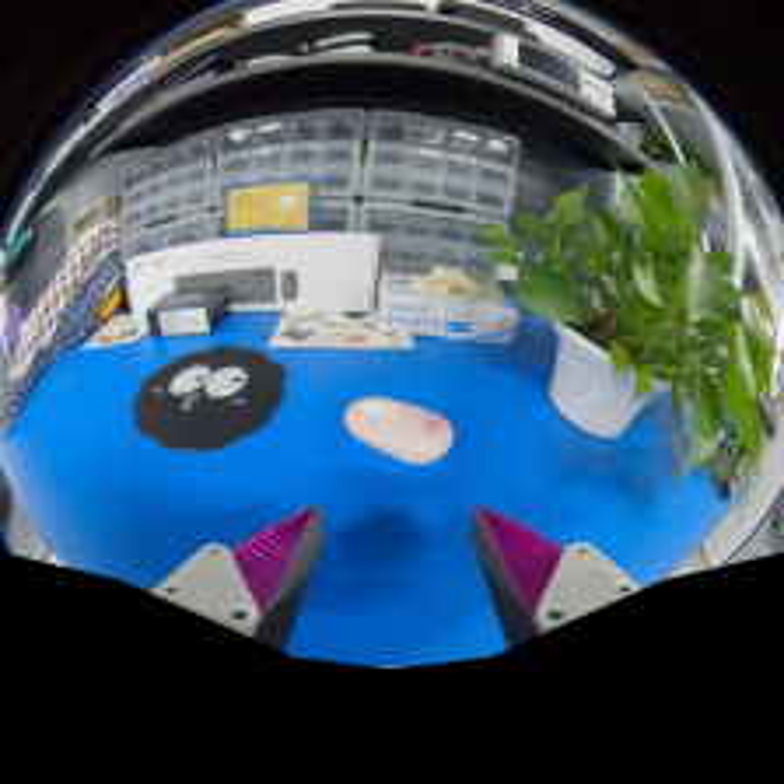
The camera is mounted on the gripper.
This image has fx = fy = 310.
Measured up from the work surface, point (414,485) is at 0 in.
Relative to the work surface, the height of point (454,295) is 3 in.
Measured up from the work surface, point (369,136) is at 13 in.
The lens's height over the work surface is 8 in.
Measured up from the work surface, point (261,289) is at 2 in.
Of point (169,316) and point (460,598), point (460,598) is lower.
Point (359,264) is 4 in above the work surface.
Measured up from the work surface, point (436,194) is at 9 in.
